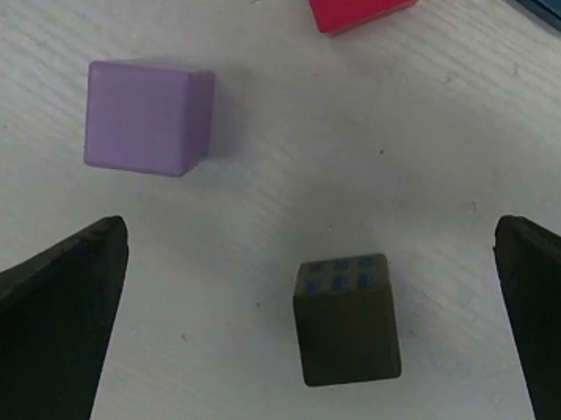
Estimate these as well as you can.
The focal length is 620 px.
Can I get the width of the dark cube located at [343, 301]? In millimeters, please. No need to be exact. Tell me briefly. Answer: Just about 28 millimetres.
